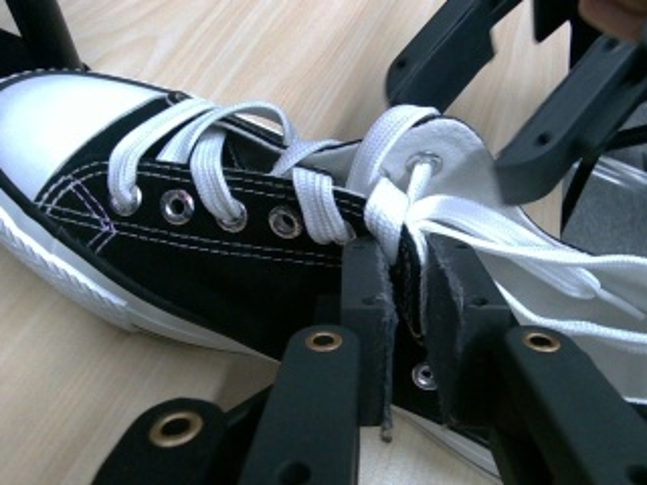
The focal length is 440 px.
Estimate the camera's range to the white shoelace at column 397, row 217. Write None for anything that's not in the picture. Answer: 9.3 centimeters
